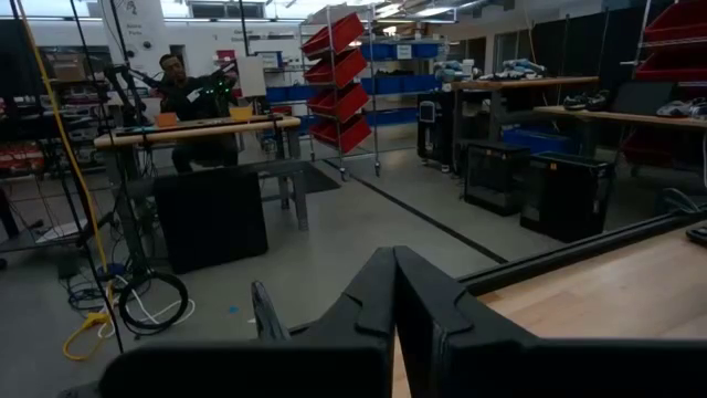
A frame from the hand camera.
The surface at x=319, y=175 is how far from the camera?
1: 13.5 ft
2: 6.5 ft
1
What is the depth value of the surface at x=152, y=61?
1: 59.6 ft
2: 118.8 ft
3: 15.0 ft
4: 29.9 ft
3
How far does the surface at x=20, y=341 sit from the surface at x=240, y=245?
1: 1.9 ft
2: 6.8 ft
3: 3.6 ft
3
